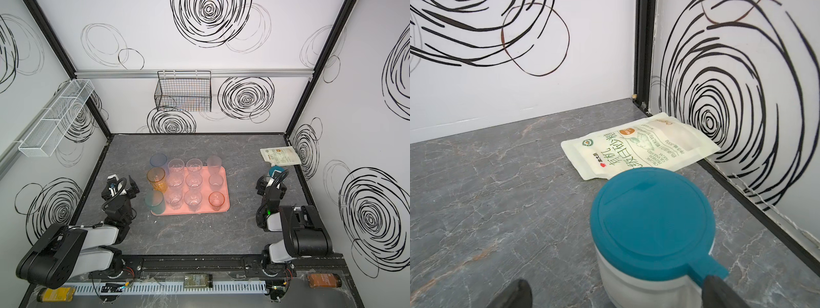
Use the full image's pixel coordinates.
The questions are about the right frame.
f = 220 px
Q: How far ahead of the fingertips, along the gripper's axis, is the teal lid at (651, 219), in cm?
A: around 5.1 cm
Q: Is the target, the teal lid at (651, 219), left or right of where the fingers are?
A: right
